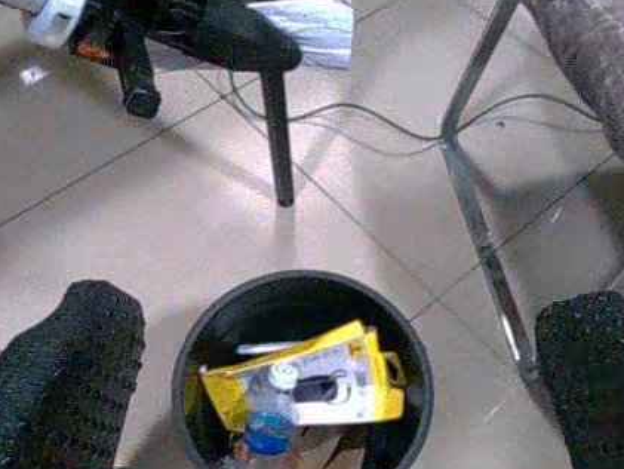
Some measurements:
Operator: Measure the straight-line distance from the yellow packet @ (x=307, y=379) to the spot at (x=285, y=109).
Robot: 0.383 metres
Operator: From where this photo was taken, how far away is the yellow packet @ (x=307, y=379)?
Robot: 0.661 metres
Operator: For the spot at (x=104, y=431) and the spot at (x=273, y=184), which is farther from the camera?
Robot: the spot at (x=273, y=184)
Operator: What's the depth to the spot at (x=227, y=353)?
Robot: 0.694 metres
